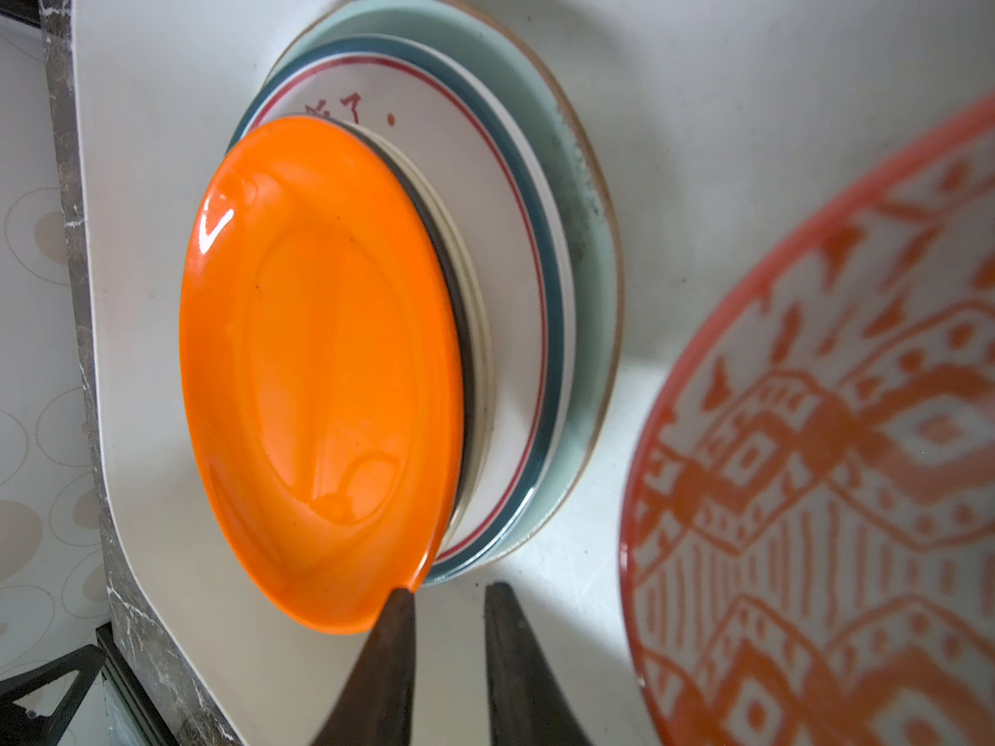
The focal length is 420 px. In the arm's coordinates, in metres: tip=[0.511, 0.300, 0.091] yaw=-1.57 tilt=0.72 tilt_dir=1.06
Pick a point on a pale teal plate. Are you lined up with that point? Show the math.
Pale teal plate: pixel (583, 213)
Spot straight below the gripper: (527, 531)
Offset right in the image ≈ 0.013 m
Offset up in the image ≈ 0.086 m
Image right, in the arm's axes = (cos(yaw), sin(yaw)) = (cos(-1.57), sin(-1.57)) = (0.001, -1.000)
Image up, in the arm's axes = (-sin(yaw), cos(yaw)) = (1.000, 0.001)
Move = offset right × image right + offset up × image up = 0.013 × (0.001, -1.000) + 0.086 × (1.000, 0.001) = (0.086, -0.013) m
Target = tip + move = (0.511, 0.300) + (0.086, -0.013) = (0.597, 0.287) m
Length of the move = √(0.086² + (-0.013)²) = 0.087 m
Lined up (within 0.02 m)? 0.087 ≥ 0.02, so no
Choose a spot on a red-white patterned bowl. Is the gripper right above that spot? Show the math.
Red-white patterned bowl: pixel (856, 452)
Spot straight below the gripper: (527, 531)
Offset right in the image ≈ 0.067 m
Offset up in the image ≈ 0.040 m
Image right, in the arm's axes = (cos(yaw), sin(yaw)) = (cos(-1.57), sin(-1.57)) = (0.001, -1.000)
Image up, in the arm's axes = (-sin(yaw), cos(yaw)) = (1.000, 0.001)
Move = offset right × image right + offset up × image up = 0.067 × (0.001, -1.000) + 0.040 × (1.000, 0.001) = (0.040, -0.067) m
Target = tip + move = (0.511, 0.300) + (0.040, -0.067) = (0.551, 0.233) m
Length of the move = √(0.040² + (-0.067)²) = 0.078 m
Lined up (within 0.02 m)? 0.078 ≥ 0.02, so no
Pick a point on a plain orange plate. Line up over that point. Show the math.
Plain orange plate: pixel (319, 375)
Spot straight below the gripper: (527, 531)
Offset right in the image ≈ -0.077 m
Offset up in the image ≈ 0.040 m
Image right, in the arm's axes = (cos(yaw), sin(yaw)) = (cos(-1.57), sin(-1.57)) = (0.001, -1.000)
Image up, in the arm's axes = (-sin(yaw), cos(yaw)) = (1.000, 0.001)
Move = offset right × image right + offset up × image up = -0.077 × (0.001, -1.000) + 0.040 × (1.000, 0.001) = (0.040, 0.077) m
Target = tip + move = (0.511, 0.300) + (0.040, 0.077) = (0.551, 0.377) m
Length of the move = √(0.040² + 0.077²) = 0.087 m
Lined up before the move (within 0.02 m)? 0.087 ≥ 0.02, so no
